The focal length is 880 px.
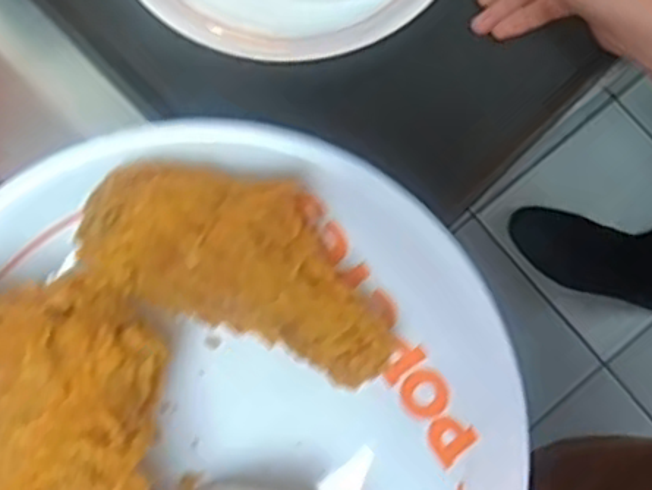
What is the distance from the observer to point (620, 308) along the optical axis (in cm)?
132.9

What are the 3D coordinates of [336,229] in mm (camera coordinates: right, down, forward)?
(4, -6, 330)

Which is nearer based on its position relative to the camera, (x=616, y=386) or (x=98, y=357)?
(x=98, y=357)

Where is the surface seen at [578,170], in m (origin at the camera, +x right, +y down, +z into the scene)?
(0.372, -0.109, 1.286)

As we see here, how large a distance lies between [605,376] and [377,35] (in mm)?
957

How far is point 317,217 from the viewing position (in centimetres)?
32.9

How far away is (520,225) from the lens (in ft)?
4.385

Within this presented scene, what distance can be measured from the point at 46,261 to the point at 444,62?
506 millimetres

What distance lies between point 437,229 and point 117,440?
5.04 inches

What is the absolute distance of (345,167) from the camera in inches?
12.50

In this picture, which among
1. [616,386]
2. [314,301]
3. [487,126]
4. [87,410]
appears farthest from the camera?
[616,386]

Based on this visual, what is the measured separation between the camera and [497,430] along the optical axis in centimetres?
30.6

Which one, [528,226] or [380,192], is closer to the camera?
[380,192]

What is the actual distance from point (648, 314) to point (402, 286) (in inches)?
43.54

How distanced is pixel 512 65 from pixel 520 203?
61.0cm

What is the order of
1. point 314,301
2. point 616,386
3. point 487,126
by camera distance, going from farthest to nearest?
point 616,386
point 487,126
point 314,301

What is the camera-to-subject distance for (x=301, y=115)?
757 mm

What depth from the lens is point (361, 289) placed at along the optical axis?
0.329 metres

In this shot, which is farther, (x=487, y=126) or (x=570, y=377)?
(x=570, y=377)

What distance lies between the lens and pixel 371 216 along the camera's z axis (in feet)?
1.046

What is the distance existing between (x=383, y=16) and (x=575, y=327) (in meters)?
0.931

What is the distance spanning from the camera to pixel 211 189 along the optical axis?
0.294 meters

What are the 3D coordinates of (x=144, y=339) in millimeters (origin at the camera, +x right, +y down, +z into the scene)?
(-59, 31, 287)
